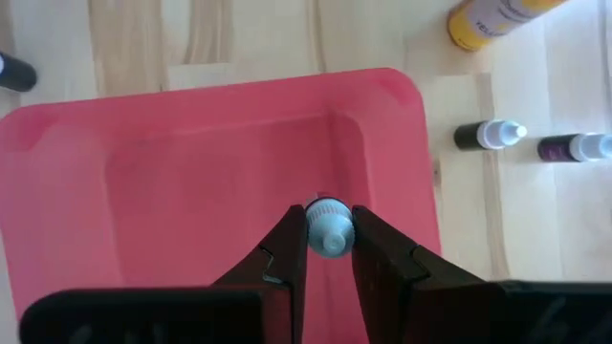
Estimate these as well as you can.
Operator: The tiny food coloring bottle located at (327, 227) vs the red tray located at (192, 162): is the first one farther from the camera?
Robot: No.
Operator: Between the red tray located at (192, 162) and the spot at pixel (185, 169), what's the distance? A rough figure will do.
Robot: 6 millimeters.
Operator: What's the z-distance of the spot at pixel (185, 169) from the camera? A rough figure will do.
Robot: 195 millimeters.
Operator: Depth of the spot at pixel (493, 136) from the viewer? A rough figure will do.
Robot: 182 millimeters.
